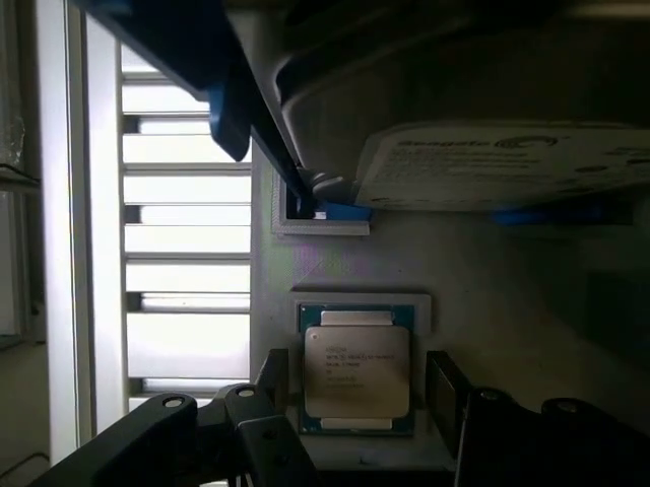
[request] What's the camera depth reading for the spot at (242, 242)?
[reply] 17.9 cm.
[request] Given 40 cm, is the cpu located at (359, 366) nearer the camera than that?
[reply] Yes.
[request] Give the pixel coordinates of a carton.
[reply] No carton in view.
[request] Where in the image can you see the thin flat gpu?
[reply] No thin flat gpu in this image.
